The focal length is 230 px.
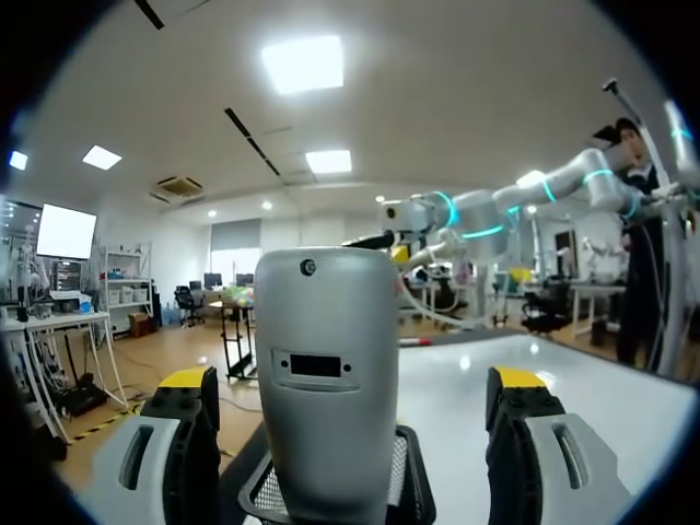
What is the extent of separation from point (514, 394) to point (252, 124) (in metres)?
2.814

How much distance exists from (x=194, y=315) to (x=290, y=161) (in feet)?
12.290

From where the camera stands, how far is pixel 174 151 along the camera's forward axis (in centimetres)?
199.9

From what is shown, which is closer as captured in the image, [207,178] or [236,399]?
[236,399]

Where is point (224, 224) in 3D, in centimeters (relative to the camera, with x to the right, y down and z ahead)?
(-308.3, -108.8, 478.1)

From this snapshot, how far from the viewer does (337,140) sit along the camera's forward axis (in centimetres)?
258.2

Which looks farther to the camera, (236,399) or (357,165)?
(357,165)

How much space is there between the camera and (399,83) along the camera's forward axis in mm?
1587

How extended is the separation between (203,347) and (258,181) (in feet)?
9.185

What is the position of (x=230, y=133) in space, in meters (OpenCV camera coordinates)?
(-1.457, -1.594, 2.063)

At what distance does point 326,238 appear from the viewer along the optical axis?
4.770 m

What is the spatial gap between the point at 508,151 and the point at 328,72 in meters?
2.647

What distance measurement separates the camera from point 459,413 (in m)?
0.248

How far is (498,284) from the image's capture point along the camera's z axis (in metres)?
2.323

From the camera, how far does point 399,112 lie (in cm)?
203.0

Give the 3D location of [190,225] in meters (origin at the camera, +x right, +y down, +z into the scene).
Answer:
(-3.838, -1.049, 4.346)

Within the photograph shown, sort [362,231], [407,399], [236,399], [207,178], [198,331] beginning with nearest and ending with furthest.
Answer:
[407,399], [236,399], [207,178], [198,331], [362,231]

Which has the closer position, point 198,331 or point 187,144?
point 187,144

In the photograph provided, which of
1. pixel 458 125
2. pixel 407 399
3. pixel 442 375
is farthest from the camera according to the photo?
pixel 458 125

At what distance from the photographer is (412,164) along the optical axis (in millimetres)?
3230

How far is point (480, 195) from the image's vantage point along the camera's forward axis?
1.508ft

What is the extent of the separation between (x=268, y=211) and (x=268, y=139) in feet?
8.115
